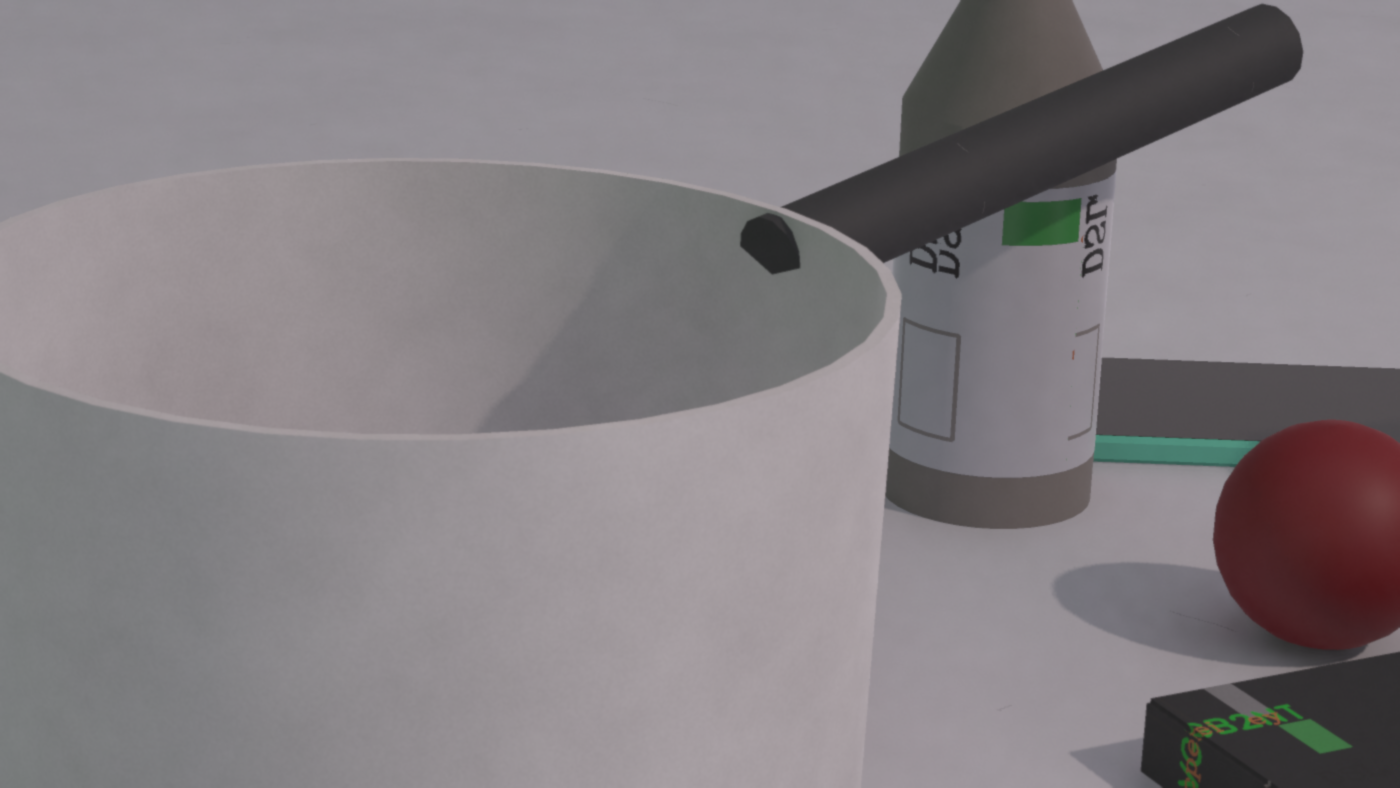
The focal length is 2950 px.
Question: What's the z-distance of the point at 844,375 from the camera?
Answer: 22 inches

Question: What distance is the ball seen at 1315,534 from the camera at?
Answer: 28 inches

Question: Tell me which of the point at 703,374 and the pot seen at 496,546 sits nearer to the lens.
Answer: The pot seen at 496,546

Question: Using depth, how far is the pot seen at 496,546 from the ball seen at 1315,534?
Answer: 10 inches

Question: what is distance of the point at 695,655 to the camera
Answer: 22 inches

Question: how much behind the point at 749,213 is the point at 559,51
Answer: 27 inches

